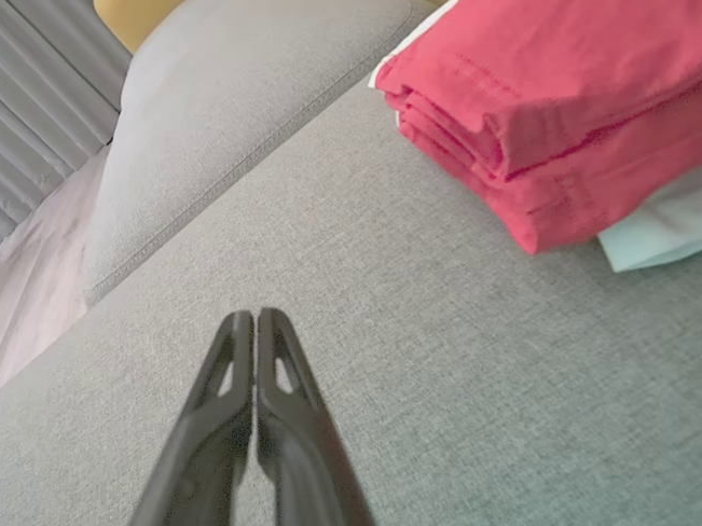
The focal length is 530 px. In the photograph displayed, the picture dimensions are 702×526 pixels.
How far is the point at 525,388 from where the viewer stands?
0.549ft

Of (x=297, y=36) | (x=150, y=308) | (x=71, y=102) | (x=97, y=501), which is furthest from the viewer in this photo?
(x=71, y=102)

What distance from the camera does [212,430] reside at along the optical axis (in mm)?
73

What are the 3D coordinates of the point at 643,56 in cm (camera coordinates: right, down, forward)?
(7.7, -5.5, 15.8)

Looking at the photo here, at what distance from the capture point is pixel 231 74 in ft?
2.336

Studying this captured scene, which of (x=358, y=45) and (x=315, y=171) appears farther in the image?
(x=358, y=45)

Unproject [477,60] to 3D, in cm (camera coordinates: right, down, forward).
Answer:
(4.0, -6.6, 18.6)

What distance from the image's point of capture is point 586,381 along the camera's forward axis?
161 mm

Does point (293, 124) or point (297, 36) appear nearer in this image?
point (293, 124)

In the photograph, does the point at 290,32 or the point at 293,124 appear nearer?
the point at 293,124

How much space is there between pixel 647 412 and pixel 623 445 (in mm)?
11

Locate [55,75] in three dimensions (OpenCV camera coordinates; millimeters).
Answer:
(-1870, -1207, 3144)

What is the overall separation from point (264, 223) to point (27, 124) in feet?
11.986

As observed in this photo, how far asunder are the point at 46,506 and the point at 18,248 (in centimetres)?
310.7

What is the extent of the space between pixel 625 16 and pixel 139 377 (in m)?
0.259

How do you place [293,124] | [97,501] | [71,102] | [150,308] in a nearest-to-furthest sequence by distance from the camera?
[97,501] → [150,308] → [293,124] → [71,102]

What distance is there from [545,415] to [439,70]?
0.381 ft

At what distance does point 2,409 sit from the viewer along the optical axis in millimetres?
374

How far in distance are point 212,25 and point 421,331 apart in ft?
3.834

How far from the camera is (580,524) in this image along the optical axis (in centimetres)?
13.9

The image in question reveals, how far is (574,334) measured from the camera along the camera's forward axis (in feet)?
0.563

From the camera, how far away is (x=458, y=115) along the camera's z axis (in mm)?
175

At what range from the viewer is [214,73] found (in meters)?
0.784
